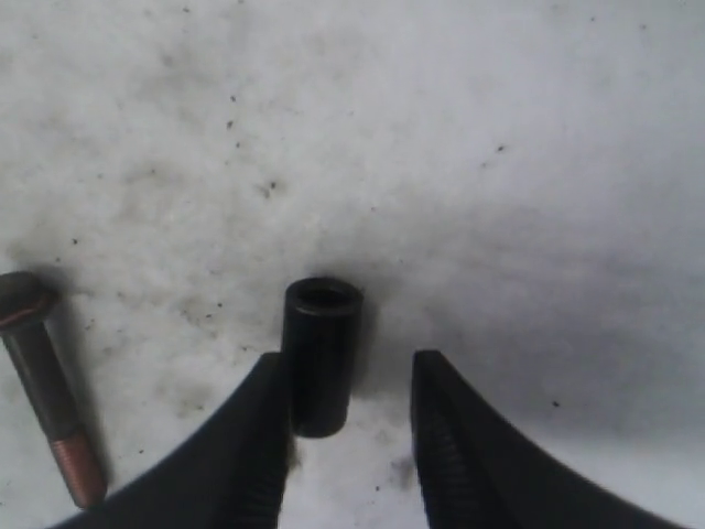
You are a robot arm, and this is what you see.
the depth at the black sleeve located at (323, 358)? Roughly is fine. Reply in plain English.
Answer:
Somewhere near 12 cm.
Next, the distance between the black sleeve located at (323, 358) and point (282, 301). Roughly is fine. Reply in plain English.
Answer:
Approximately 2 cm.
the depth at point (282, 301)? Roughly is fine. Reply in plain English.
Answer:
It's 13 cm away.
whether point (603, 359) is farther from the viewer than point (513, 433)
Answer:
Yes
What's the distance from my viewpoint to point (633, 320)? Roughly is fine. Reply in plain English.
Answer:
Looks like 12 cm.
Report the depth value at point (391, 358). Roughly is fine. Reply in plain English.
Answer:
Looks like 13 cm.
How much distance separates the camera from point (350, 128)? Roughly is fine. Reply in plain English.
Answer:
Maybe 12 cm.
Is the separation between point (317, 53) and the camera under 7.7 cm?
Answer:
No
